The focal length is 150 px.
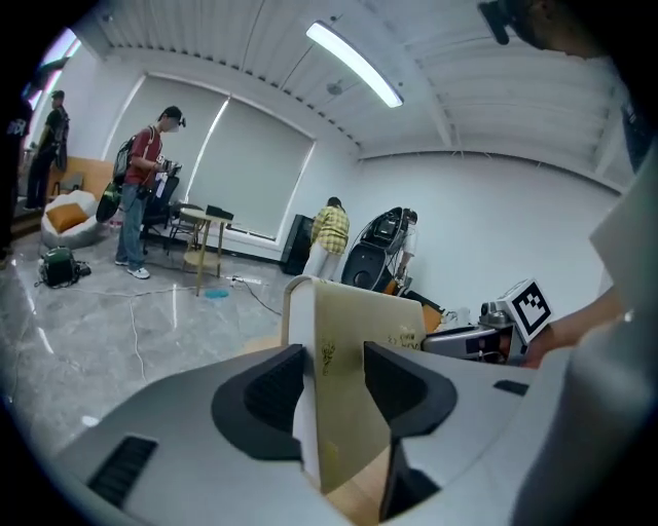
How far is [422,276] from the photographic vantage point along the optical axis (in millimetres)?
1857

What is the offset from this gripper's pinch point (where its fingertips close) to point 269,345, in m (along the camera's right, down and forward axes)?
(-0.248, 0.256, 0.425)

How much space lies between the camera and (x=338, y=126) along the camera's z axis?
243.4 cm

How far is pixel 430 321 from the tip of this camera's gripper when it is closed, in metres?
1.628

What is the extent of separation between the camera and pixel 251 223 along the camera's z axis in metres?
2.736

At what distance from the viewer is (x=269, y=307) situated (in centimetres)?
156.7

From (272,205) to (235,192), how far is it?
2.401 feet

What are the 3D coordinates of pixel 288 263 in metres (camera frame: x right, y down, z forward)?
(-0.795, -0.035, 2.739)

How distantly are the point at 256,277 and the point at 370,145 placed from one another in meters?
3.336

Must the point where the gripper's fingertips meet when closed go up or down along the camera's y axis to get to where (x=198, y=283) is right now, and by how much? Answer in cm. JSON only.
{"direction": "down", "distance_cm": 11.4}

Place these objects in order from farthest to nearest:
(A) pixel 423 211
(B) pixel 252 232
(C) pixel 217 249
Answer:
(B) pixel 252 232 → (C) pixel 217 249 → (A) pixel 423 211

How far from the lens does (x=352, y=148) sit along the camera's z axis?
2.919 metres

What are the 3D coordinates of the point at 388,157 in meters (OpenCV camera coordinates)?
(1.097, -2.131, 2.602)

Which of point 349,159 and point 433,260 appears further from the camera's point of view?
point 349,159

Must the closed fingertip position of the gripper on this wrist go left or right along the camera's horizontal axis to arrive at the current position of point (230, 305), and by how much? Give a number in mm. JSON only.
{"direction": "left", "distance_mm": 983}

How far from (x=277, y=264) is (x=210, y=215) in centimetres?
194.6

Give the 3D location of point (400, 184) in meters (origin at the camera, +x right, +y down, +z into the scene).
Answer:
(1.148, -1.373, 2.324)

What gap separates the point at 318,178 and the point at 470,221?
2.741 meters

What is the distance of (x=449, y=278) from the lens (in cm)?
158.5

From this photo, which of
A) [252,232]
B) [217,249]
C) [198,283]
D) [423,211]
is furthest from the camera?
[252,232]

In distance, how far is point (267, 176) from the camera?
252.1 centimetres

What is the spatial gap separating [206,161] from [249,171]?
0.768 meters

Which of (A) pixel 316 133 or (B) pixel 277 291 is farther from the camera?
(A) pixel 316 133

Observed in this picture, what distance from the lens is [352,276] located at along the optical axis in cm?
141.8

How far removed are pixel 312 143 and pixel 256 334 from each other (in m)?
3.373

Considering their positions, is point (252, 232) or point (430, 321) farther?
point (252, 232)

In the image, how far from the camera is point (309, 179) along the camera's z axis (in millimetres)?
2859
